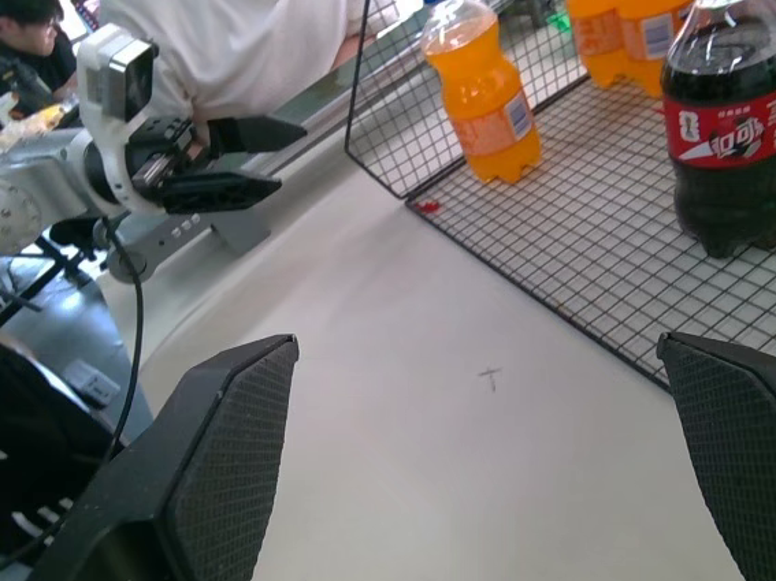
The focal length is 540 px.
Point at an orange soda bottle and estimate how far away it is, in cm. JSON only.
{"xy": [482, 88], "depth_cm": 38.1}
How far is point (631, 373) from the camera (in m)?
0.276
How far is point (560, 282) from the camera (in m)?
0.340
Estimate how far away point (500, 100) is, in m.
0.387
